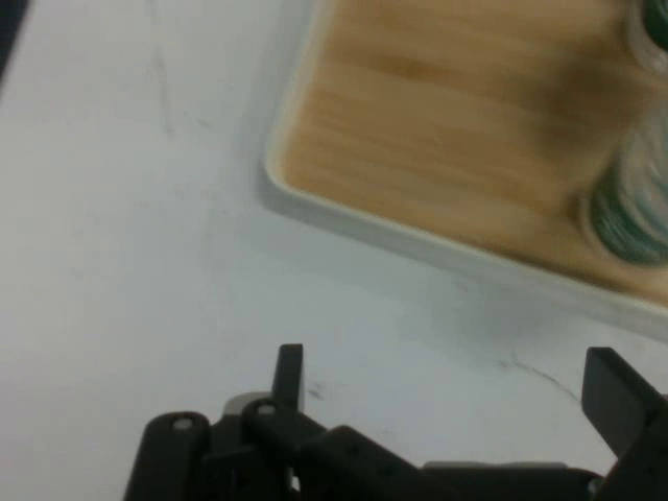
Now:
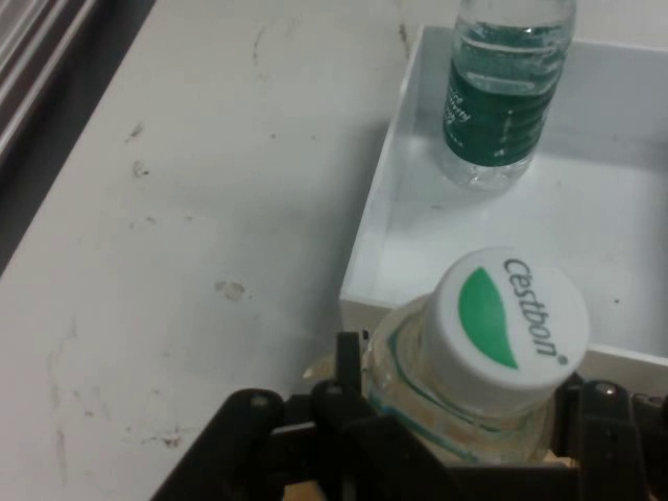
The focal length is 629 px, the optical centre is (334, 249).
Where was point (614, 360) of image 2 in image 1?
out of view
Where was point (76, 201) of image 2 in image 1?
out of view
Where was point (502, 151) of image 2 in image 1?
out of view
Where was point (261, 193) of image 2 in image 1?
out of view
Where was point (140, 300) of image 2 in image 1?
out of view
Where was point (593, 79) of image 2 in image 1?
out of view
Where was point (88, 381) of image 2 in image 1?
out of view
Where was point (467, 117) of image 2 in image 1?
out of view
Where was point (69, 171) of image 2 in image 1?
out of view
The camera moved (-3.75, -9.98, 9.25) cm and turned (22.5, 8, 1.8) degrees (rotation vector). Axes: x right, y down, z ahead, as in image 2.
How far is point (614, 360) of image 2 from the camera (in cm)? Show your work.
Match in image 1: out of view, so can't triangulate
Depth by eye ≈ 28.3 cm
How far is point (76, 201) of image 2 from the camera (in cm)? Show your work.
Match in image 1: out of view, so can't triangulate
Depth by eye ≈ 44.3 cm
